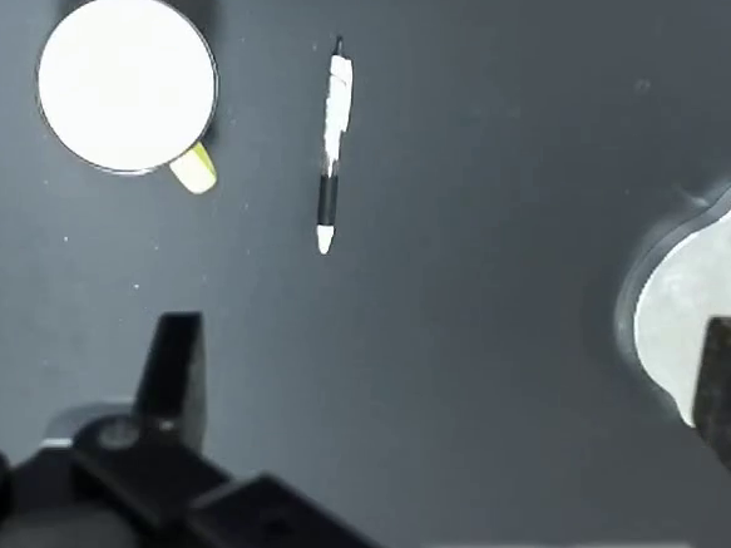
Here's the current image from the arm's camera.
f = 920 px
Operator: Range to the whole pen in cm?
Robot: Depth: 59.6 cm.
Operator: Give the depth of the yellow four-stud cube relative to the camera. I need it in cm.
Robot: I can't tell, because I don't see any yellow four-stud cube.
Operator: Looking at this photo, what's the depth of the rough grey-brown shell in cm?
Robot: I can't find the rough grey-brown shell in this picture.
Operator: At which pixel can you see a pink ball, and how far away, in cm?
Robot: This image doesn't seem to have a pink ball in it.
